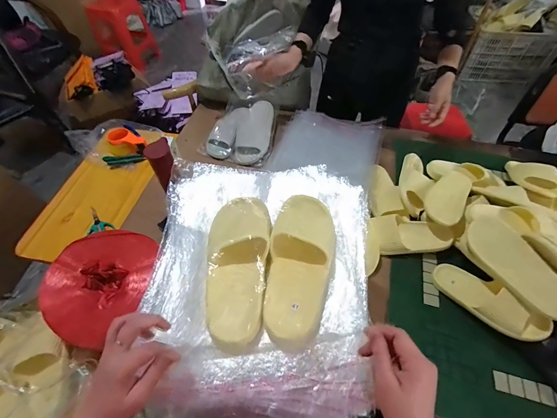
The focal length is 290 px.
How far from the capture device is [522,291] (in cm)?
69.3

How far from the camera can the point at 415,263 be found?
0.821m

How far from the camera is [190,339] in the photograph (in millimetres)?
428

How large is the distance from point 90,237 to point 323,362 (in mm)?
632

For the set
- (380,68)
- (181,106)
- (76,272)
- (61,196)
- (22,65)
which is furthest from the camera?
(22,65)

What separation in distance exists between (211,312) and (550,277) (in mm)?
746

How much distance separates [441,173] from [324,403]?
814mm

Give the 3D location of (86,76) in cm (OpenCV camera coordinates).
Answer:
(-120.6, -83.5, 183.0)

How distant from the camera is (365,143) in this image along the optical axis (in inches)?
37.84

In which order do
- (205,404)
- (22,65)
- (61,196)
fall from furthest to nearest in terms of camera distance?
(22,65), (61,196), (205,404)

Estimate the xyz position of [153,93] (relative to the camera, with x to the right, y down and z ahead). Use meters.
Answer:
(-0.636, -0.588, 1.485)

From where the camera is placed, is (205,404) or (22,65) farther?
(22,65)

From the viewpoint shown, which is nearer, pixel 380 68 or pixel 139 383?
pixel 139 383

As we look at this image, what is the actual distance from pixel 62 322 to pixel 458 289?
918 millimetres

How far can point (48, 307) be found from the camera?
61.9 centimetres

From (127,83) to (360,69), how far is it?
1.618 m

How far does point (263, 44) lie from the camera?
121.9 centimetres

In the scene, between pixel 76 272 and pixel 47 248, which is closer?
pixel 76 272

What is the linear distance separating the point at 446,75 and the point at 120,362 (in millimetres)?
1124

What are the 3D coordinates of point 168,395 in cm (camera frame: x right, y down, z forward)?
(-14.8, 25.1, 39.3)

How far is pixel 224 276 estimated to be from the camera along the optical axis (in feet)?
1.483

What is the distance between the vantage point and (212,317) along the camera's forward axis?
1.439 feet

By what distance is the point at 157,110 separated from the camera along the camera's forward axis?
1.425m
